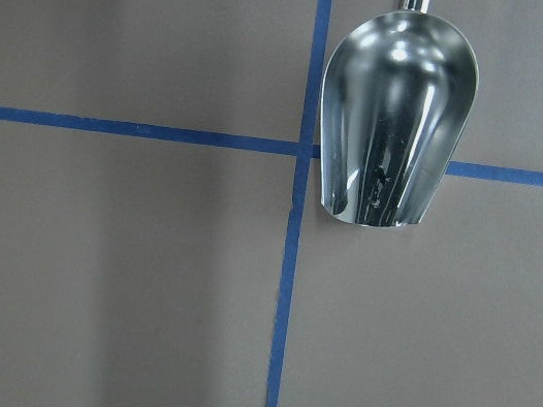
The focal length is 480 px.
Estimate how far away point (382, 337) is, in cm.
35.3
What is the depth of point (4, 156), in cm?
36.7
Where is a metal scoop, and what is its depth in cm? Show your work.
Location: (400, 82)
Edge pixels: (333, 54), (472, 100)
Size in pixels = sqrt((472 - 333)^2 + (100 - 54)^2) = 146 px
Actual size ≈ 9.5 cm
Distance from the camera = focal length * actual size / size in pixels = 480 * 9.5 / 146 = 31.2 cm
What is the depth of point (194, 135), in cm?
35.6
